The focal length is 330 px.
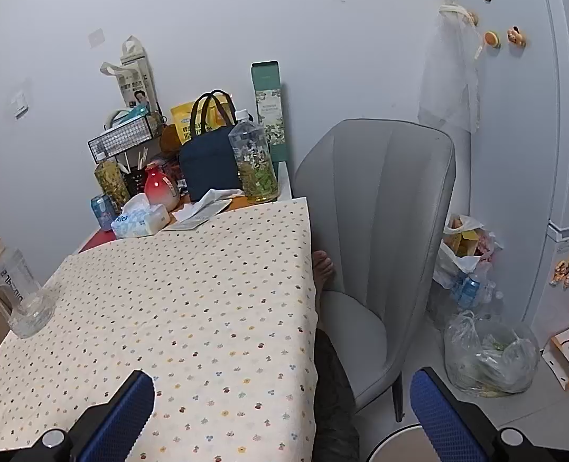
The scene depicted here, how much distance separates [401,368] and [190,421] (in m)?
0.514

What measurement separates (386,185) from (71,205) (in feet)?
4.266

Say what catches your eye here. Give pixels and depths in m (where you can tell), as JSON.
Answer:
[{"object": "grey chair", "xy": [376, 254], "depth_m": 0.746}, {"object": "fridge", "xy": [566, 128]}]

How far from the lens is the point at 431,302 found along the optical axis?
4.145 feet

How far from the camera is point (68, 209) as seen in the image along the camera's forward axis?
1.251 metres

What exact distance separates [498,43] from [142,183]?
1.255 meters

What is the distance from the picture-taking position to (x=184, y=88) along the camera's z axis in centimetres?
105.9

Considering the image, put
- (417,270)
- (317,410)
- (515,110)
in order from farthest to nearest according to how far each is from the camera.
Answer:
(515,110) > (417,270) > (317,410)

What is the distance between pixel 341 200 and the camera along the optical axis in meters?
0.817

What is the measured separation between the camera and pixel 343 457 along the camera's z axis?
1.203 ft

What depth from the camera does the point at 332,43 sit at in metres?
0.990

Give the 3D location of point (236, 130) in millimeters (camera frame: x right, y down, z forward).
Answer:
(-111, -239, 734)

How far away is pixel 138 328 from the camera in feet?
1.504

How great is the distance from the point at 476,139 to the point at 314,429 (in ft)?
3.793

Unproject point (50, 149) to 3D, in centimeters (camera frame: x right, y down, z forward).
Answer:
(-101.2, -39.9, 112.6)

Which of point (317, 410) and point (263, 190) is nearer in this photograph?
point (317, 410)

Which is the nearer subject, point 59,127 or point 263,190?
point 263,190

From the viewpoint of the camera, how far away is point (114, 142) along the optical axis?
100.2 cm
